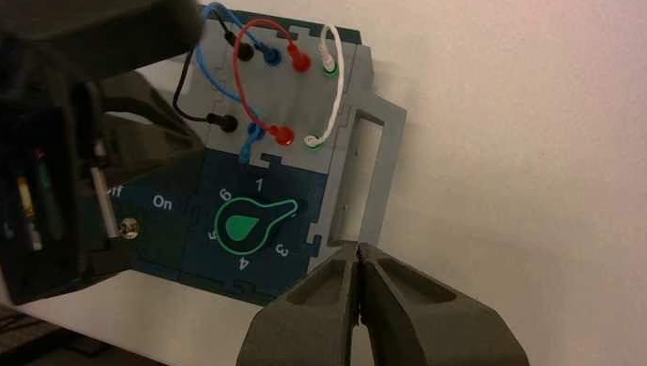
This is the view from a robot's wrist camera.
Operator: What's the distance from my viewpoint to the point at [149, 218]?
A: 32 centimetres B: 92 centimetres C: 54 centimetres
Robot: A
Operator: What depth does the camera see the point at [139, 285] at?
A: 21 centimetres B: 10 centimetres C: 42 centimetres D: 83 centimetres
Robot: C
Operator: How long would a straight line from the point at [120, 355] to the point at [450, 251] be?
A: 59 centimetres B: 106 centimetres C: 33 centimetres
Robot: A
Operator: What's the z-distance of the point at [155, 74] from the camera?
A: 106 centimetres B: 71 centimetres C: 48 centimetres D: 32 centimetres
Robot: D
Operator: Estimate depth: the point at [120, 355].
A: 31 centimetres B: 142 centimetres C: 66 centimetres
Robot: C
